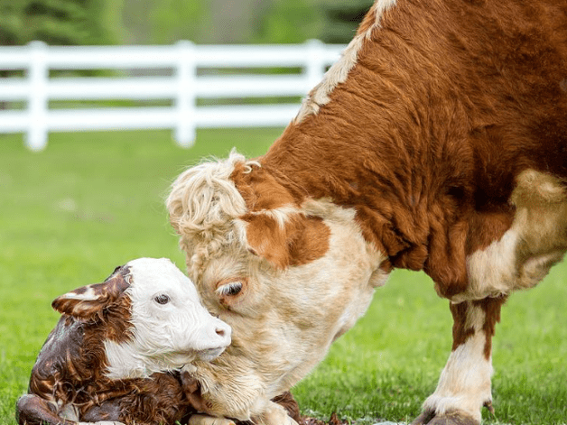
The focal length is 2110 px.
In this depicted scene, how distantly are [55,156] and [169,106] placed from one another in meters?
26.4

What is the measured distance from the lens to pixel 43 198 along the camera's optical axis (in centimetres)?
3175

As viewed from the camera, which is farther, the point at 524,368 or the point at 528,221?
the point at 524,368

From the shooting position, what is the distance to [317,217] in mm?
8898

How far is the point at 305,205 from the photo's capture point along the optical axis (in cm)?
884

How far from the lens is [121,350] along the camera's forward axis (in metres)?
8.45

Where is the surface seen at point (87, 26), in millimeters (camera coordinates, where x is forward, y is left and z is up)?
(59716, 5557, 5264)

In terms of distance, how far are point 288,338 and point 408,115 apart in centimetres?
108

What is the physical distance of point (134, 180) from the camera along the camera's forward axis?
3619 cm

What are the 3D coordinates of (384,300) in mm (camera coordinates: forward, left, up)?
(19922, -950, -835)

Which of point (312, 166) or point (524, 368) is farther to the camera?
point (524, 368)

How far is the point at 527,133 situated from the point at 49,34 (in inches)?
1892

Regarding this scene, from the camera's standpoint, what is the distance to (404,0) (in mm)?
9305

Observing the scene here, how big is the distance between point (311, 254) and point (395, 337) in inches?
308

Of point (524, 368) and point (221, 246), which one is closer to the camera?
point (221, 246)

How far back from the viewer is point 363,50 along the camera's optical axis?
9.30 metres

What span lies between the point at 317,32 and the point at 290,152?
6348cm

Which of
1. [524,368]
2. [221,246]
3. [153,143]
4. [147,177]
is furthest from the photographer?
[153,143]

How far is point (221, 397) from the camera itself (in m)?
8.78

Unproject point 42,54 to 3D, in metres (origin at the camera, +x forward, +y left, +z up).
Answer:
(39.25, 4.48, 2.94)

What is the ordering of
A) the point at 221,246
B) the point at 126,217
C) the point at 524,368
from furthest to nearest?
the point at 126,217
the point at 524,368
the point at 221,246

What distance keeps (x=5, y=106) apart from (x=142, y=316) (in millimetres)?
47845

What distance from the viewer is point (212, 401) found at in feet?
28.9
